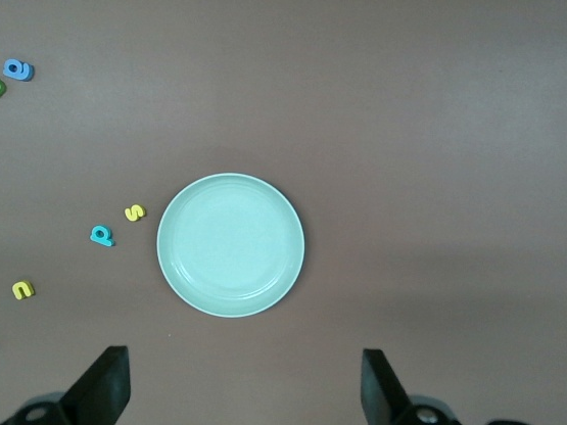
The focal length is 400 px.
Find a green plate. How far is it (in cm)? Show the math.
Position in the image: (232, 245)
Edges: (156, 245), (304, 245)
Size in the image = 304 − 156 = 148 px
Real size ≈ 19.9 cm
Depth = focal length × real size / size in the image = 400 × 19.9 / 148 = 53.8 cm
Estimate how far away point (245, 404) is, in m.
0.592
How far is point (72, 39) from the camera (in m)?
0.522
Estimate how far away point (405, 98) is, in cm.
52.5
